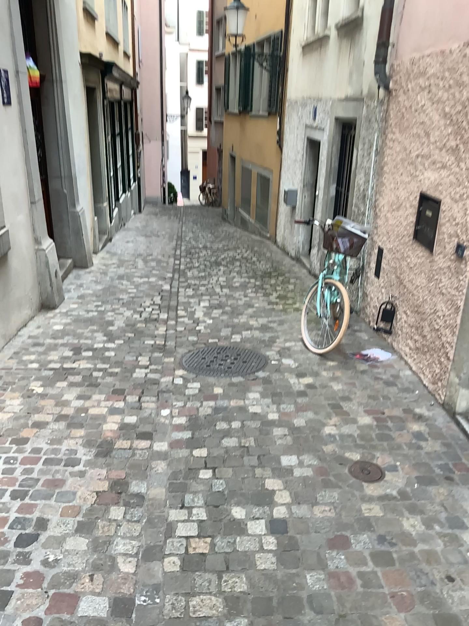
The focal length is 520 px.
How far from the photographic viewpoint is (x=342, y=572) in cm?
205

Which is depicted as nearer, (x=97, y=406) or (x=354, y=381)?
(x=97, y=406)

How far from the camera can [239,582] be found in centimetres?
199

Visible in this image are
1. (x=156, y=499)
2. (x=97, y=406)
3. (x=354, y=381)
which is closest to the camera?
(x=156, y=499)

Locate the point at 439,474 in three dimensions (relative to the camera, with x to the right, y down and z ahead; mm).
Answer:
(1068, 871, 2695)

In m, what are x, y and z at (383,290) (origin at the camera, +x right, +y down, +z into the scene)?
(1.35, -0.14, 4.67)

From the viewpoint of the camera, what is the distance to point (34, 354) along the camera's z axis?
13.4 ft

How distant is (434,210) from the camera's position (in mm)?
3580

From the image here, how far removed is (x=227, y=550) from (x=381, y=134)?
4.04 meters

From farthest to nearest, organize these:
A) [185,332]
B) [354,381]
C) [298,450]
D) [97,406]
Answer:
1. [185,332]
2. [354,381]
3. [97,406]
4. [298,450]

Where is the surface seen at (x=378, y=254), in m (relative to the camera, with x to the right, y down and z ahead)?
(1.34, -0.48, 4.80)

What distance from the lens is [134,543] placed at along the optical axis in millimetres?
2186

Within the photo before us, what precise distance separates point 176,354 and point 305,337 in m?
1.11

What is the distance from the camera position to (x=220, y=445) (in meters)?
2.97

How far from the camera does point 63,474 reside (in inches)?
103

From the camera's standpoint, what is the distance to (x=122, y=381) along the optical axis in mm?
3713

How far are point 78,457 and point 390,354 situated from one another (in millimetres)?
2608

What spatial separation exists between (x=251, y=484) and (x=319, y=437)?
615 mm

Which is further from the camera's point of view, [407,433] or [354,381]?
[354,381]

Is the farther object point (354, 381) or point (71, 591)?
point (354, 381)

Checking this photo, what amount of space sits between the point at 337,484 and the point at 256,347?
193cm

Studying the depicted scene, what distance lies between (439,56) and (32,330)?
12.5 feet

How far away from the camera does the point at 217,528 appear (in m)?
2.30
